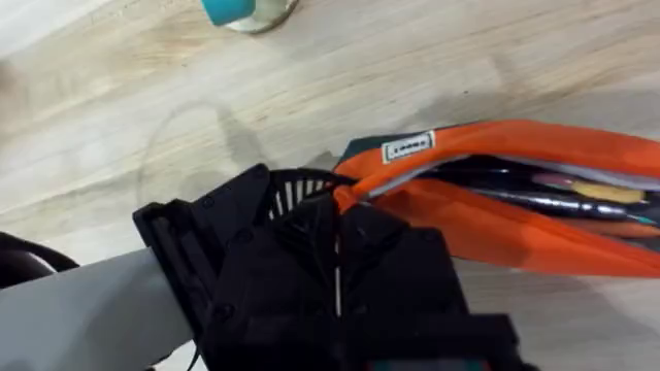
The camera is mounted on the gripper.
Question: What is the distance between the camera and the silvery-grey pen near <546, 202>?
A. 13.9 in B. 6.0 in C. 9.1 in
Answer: C

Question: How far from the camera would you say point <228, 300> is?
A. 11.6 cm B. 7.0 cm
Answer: A

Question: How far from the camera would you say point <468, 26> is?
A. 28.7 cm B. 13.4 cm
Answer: A

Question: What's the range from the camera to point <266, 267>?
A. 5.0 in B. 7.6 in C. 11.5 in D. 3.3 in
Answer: A

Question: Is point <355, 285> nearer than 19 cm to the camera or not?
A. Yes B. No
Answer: A

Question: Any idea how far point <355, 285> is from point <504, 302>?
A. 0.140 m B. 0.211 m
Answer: B

